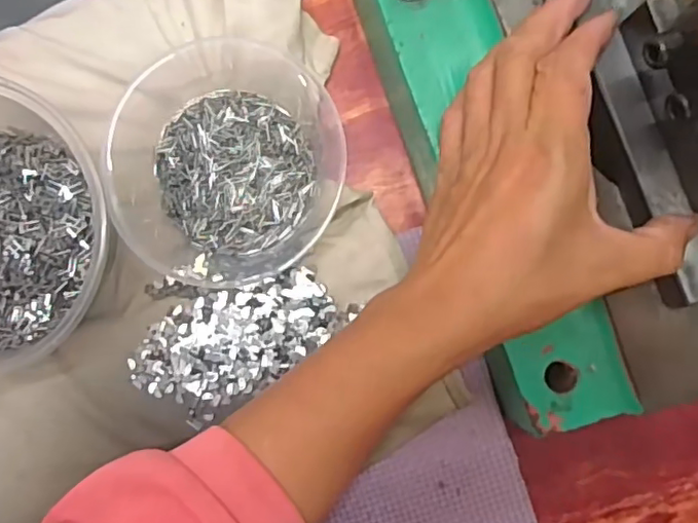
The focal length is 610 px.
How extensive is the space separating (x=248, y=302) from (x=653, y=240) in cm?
19.3

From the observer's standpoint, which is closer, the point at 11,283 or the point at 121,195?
the point at 11,283

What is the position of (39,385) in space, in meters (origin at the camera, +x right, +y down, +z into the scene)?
(-0.173, 0.069, 0.321)

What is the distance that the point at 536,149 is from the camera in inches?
9.46

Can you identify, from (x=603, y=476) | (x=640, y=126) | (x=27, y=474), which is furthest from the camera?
(x=603, y=476)

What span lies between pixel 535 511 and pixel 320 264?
181 mm

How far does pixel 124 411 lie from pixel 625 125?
0.935 feet

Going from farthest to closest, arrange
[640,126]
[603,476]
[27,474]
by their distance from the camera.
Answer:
1. [603,476]
2. [27,474]
3. [640,126]

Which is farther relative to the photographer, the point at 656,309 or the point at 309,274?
the point at 309,274

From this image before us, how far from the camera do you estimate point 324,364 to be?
0.255m

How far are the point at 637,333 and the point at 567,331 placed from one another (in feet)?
0.093

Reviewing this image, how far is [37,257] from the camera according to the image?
0.931 feet

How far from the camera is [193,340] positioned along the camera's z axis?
1.094ft

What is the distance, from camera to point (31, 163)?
301mm

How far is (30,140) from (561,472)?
34.1cm

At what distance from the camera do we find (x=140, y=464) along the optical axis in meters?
0.258

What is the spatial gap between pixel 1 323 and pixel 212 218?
0.119 meters

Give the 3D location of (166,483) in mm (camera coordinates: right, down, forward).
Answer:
(-77, 93, 247)

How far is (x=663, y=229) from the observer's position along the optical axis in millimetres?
255

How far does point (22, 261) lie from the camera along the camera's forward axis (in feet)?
0.921

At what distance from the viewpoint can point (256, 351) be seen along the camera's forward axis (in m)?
0.335

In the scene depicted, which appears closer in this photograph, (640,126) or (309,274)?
(640,126)

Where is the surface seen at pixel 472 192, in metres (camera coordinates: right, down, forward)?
(0.048, -0.028, 0.257)
